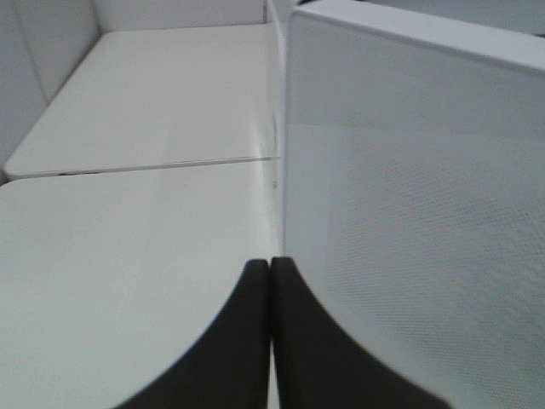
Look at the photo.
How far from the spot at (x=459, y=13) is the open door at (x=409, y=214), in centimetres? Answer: 14.3 centimetres
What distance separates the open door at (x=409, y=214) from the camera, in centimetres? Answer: It's roughly 22.7 centimetres from the lens.
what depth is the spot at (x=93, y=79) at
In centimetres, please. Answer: Roughly 83.4 centimetres from the viewpoint.
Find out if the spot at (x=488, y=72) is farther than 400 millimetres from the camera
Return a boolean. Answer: False
